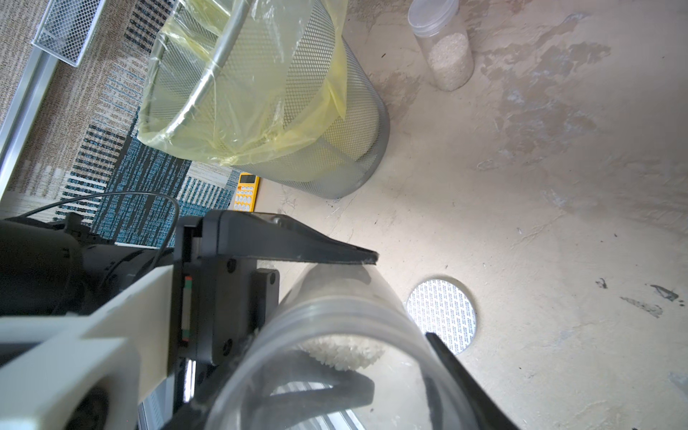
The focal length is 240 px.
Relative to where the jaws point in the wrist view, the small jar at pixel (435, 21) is 14.6cm up.
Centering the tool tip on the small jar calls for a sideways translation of 10.6cm to the right.
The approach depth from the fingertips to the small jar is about 27.4cm.
